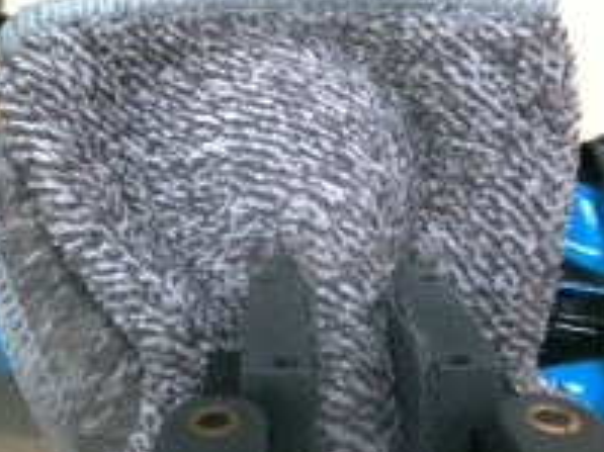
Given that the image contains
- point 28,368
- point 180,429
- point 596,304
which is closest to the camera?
point 180,429

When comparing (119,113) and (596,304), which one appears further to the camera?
(596,304)

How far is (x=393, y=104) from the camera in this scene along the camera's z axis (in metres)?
0.097

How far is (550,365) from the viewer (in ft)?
0.407

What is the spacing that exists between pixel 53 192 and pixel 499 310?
65 millimetres

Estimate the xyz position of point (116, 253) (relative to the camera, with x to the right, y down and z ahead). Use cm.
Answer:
(-2.5, 0.4, 9.0)

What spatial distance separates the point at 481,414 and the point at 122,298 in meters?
0.048

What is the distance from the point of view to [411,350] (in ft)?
0.258

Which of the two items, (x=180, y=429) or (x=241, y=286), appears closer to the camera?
(x=180, y=429)

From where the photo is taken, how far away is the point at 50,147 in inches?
3.57

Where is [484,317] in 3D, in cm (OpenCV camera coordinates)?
(2.6, 1.3, 9.5)

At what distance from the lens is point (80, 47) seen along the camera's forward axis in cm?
9.2

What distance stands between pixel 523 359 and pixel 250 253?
0.042 meters

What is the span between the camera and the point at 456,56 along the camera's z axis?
0.310ft

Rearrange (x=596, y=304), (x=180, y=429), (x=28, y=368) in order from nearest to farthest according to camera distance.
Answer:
1. (x=180, y=429)
2. (x=28, y=368)
3. (x=596, y=304)

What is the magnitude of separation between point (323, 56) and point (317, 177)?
0.018 meters

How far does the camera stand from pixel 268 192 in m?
0.094

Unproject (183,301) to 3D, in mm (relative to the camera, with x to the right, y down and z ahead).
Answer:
(-16, 10, 89)

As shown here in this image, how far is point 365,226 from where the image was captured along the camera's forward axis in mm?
94

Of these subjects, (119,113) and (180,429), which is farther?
(119,113)

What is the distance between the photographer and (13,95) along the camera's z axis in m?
0.091
